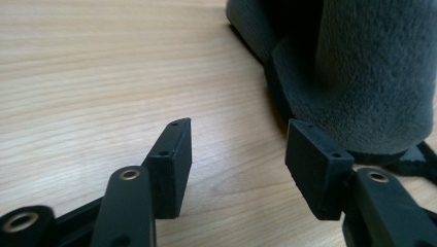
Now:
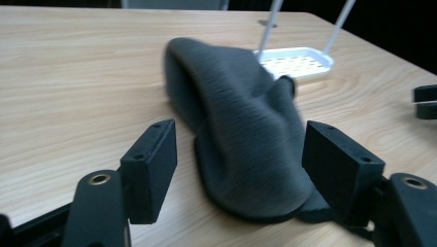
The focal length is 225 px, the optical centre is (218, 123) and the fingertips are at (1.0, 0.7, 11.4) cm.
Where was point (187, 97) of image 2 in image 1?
[258, 14]
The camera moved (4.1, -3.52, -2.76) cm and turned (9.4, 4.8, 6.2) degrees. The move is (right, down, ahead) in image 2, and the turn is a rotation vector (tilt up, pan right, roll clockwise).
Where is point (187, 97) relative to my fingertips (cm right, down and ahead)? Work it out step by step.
Match in image 1: (258, 14)
Lens distortion: small
With the camera's turn undone = (258, 14) rotated by (-9.4, -4.8, -6.2) degrees = (228, 55)
Disparity in y = 55 − 97 = -42 px
Pixels from centre = 55 − 123 = -68 px
Depth = (focal length × move down − pixels from centre × move ahead) ÷ disparity = (225 × (-3.52) − (-68) × (-2.76)) ÷ (-42) = (-792 − 187.68) ÷ (-42) = -979.68 ÷ (-42) = 23.3 cm
Right of the camera = (x − centre x) × depth ÷ focal length = (187 − 218) × 23.3 ÷ 225 = -3.2 cm
Down from the camera = (y − centre y) × depth ÷ focal length = (97 − 123) × 23.3 ÷ 225 = -2.7 cm
Offset = (right, down, depth) − fingertips = (-3.2, -2.7, 23.3) − (1.0, 0.7, 11.4) = (-4.2, -3.4, 11.9) cm
Would closing now pinch that exact spot? no
